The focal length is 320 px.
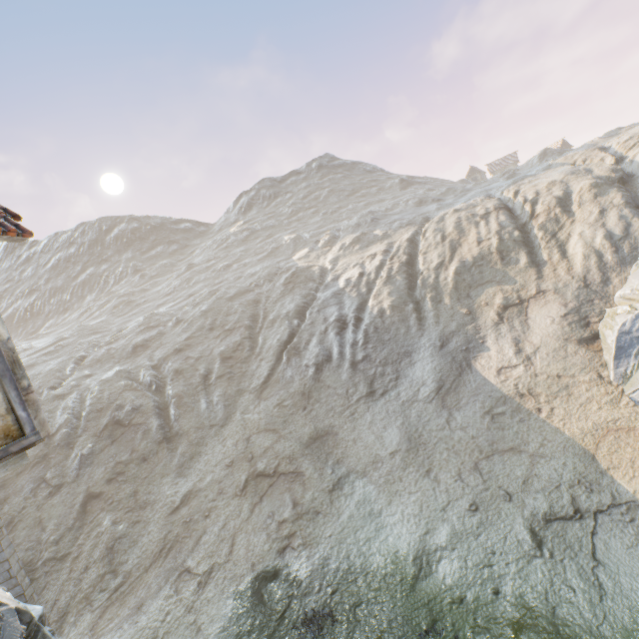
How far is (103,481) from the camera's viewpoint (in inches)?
771

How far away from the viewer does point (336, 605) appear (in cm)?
1066

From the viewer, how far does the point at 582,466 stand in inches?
455

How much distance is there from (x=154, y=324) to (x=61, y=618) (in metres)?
31.2

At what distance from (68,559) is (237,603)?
10.6m

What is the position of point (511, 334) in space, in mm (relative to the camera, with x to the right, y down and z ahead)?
(11411, 919, 18969)

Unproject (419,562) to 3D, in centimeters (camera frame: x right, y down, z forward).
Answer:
(347, 841, 1105)

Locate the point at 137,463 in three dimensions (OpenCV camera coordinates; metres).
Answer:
(-11.75, 9.31, 20.61)

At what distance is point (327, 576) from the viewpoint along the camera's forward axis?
1162 cm

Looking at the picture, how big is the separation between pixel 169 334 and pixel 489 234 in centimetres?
3471

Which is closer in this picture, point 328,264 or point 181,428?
point 181,428

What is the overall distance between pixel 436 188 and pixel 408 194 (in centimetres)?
569

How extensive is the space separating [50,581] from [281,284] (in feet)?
103

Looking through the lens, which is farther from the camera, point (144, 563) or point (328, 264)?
point (328, 264)

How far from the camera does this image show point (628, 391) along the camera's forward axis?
13.0m

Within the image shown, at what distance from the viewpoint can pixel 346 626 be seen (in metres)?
10.0

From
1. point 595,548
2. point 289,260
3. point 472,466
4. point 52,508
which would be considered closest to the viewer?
point 595,548

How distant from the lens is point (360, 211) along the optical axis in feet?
217

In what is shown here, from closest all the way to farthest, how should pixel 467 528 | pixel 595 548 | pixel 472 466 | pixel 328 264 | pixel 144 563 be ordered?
1. pixel 595 548
2. pixel 467 528
3. pixel 472 466
4. pixel 144 563
5. pixel 328 264

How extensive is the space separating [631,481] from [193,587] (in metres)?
16.5

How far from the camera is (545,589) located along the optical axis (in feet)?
29.5

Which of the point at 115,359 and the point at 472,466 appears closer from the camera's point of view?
the point at 472,466

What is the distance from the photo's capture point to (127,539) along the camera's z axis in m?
16.3
